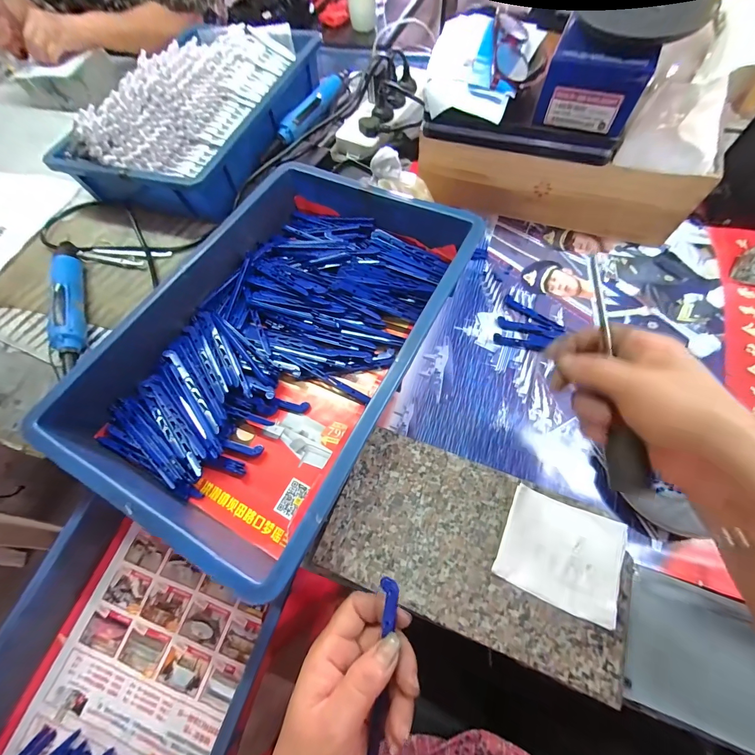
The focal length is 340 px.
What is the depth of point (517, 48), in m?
0.352
